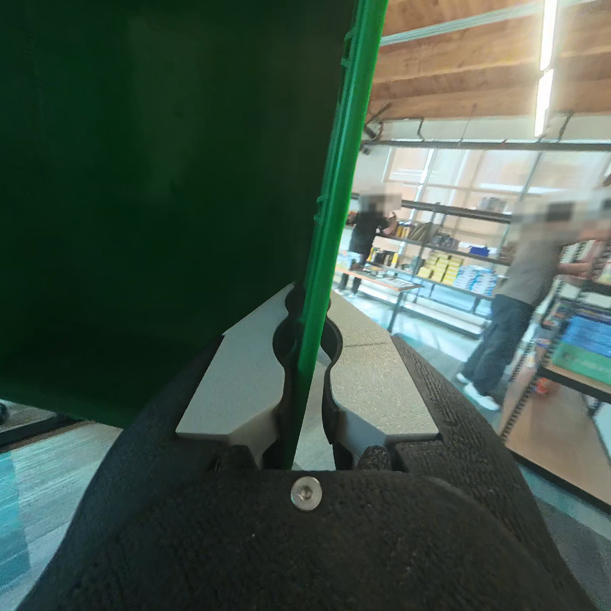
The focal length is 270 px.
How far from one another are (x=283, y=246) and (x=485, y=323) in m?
5.261

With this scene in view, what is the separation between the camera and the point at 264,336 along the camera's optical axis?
0.313 feet

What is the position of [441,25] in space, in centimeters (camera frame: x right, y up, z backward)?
(111.9, 231.3, -221.6)

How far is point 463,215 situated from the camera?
4202mm

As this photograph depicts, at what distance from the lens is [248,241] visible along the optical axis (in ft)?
0.557

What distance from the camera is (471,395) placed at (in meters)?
2.293

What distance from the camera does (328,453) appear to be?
1.478m

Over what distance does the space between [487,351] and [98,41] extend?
100.94 inches

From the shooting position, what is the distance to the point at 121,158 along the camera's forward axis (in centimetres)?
16.3

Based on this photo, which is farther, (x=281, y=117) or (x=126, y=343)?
(x=126, y=343)

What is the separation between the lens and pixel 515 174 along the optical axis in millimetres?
4019

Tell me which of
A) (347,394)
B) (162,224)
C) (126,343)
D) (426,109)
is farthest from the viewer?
(426,109)

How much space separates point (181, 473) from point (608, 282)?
2.210 m

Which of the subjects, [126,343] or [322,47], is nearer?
[322,47]

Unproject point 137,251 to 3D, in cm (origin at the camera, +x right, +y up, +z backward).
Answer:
(-11.2, 3.6, -17.8)

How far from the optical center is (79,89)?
0.507 feet

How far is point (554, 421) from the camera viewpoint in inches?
81.94

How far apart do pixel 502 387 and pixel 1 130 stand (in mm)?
3355

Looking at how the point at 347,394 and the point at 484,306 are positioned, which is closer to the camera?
the point at 347,394

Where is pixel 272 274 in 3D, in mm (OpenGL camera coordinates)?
(-22, 20, -173)

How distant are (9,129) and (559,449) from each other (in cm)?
269.0

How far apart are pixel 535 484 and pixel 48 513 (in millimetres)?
2370

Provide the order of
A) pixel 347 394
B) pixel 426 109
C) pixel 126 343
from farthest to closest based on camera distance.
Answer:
pixel 426 109, pixel 126 343, pixel 347 394
